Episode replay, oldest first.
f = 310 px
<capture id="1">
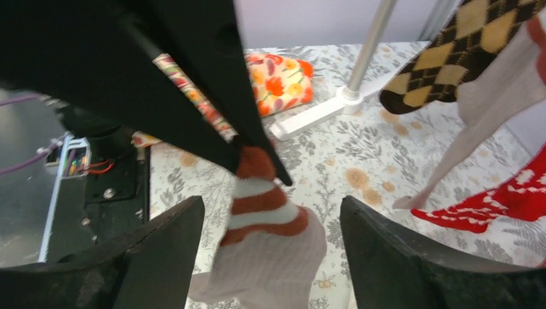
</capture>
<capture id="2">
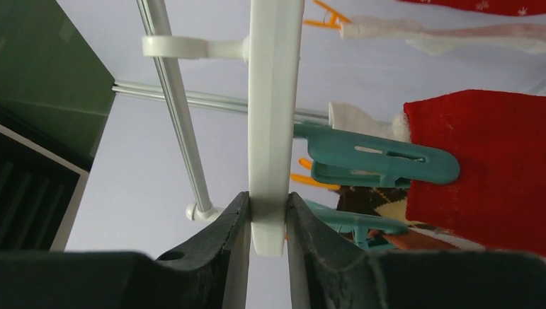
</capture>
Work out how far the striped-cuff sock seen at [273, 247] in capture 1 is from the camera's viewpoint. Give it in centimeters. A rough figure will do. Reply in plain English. The striped-cuff sock seen at [273, 247] in capture 1 has a depth from the camera of 14 cm.
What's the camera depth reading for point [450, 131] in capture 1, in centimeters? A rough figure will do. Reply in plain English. The range from the camera to point [450, 131] in capture 1 is 61 cm.
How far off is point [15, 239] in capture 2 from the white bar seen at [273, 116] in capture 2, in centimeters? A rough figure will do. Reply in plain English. The white bar seen at [273, 116] in capture 2 and point [15, 239] in capture 2 sit about 237 cm from each other.
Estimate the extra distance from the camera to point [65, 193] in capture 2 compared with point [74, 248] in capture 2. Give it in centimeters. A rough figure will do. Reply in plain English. The depth of point [65, 193] in capture 2 exceeds that of point [74, 248] in capture 2 by 141 cm.
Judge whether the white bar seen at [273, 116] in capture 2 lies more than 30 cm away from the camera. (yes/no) No.
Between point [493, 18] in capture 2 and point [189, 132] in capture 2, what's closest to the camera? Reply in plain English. Out of point [493, 18] in capture 2 and point [189, 132] in capture 2, closest to the camera is point [189, 132] in capture 2.
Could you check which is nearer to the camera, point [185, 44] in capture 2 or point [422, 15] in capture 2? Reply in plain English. Of the two, point [185, 44] in capture 2 and point [422, 15] in capture 2, the one nearest the camera is point [185, 44] in capture 2.
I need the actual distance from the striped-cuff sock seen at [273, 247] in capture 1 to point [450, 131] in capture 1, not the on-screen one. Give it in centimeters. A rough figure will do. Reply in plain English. In the real scene, the striped-cuff sock seen at [273, 247] in capture 1 and point [450, 131] in capture 1 are separated by 59 cm, point to point.
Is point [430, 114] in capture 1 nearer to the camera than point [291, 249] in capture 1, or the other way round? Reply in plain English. Comparing how far point [291, 249] in capture 1 and point [430, 114] in capture 1 are from the camera, the nearer is point [291, 249] in capture 1.
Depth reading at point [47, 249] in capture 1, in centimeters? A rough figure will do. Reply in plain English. Point [47, 249] in capture 1 appears at a camera distance of 40 cm.
